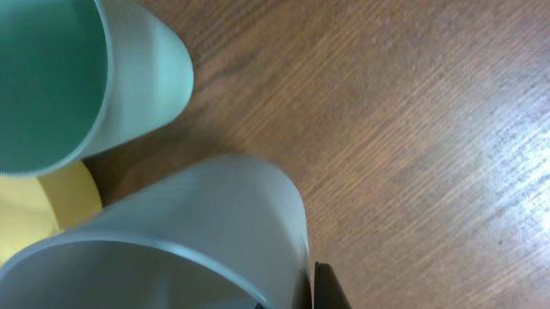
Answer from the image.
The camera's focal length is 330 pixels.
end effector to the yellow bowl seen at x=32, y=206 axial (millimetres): 101
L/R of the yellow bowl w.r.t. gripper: left
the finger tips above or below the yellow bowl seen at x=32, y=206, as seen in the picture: below
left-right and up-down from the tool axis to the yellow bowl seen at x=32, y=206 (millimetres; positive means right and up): -167, -38
